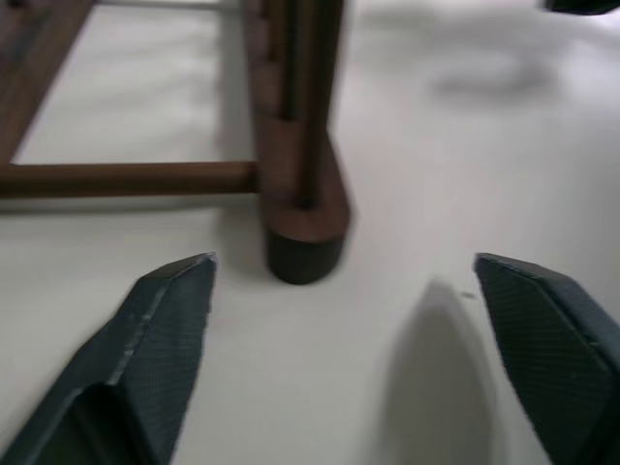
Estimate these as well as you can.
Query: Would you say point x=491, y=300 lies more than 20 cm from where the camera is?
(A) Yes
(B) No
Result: B
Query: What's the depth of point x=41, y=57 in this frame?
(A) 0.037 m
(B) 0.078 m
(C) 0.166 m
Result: C
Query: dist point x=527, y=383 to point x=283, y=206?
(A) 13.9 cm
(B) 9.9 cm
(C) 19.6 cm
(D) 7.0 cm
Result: D
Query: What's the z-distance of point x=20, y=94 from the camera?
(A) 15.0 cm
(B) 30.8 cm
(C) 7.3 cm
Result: A
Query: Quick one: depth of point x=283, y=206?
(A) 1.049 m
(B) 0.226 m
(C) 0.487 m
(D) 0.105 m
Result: D
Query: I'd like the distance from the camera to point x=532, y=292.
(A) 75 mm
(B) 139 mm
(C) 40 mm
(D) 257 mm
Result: A
